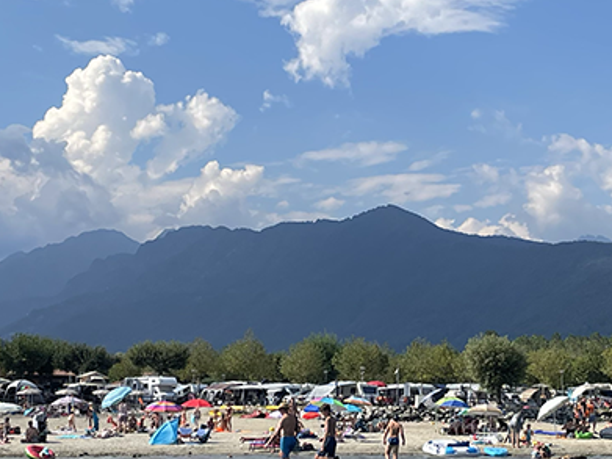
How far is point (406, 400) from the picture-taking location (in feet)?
253

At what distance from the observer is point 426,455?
124 ft

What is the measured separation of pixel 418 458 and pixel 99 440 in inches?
637

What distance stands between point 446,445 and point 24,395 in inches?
2024

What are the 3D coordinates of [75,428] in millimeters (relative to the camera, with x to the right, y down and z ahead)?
(-12473, 10802, 51690)

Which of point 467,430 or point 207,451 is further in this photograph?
point 467,430

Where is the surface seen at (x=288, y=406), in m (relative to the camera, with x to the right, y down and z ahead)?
(-0.53, 5.48, 29.44)

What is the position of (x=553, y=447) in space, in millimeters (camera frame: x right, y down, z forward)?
(10636, 9372, 40864)

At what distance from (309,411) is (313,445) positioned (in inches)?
843

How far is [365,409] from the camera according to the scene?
194ft

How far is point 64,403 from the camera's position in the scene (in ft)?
208

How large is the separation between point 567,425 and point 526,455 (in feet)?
33.7

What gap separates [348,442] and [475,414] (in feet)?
30.7

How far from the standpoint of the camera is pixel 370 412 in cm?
6147

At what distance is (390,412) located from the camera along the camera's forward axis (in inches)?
2389

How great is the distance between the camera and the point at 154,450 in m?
39.3

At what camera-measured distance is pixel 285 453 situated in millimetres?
29487

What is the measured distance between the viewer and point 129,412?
53.9m

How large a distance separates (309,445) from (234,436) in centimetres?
906
